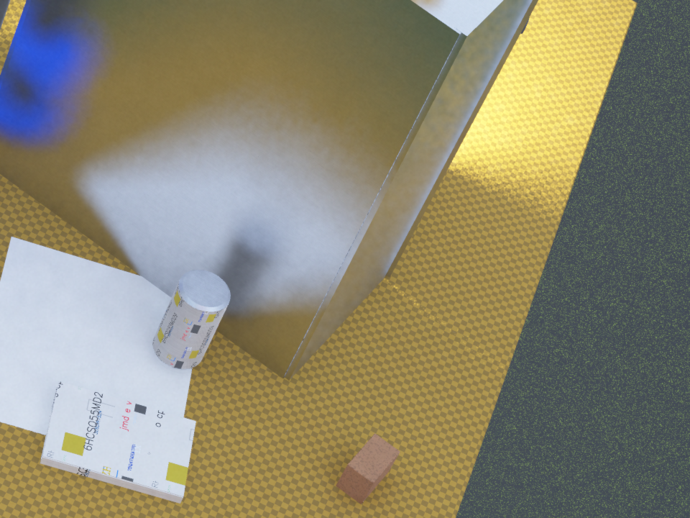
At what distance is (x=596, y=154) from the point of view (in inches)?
198.95

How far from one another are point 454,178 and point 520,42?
0.332 m

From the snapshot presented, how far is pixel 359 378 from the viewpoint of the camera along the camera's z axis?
3439 mm

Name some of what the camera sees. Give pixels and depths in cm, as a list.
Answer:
- can (191,319): 327.5 cm

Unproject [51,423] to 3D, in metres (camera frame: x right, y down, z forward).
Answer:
(-0.348, 0.195, 3.208)

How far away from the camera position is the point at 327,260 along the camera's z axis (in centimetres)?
324.6

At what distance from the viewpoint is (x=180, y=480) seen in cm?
321.7

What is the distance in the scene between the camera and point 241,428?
3320mm

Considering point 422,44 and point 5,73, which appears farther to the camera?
point 5,73

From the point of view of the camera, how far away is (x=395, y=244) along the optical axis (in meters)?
3.469

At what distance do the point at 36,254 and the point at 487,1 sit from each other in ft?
2.367

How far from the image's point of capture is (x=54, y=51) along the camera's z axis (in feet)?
10.807

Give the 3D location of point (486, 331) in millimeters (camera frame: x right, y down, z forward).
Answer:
(187, 95, 3570)

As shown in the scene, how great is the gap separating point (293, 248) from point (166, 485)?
12.77 inches

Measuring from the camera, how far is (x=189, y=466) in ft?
10.674

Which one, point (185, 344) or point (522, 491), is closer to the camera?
point (185, 344)

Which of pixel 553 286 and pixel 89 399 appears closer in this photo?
pixel 89 399

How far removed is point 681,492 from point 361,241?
1513 millimetres
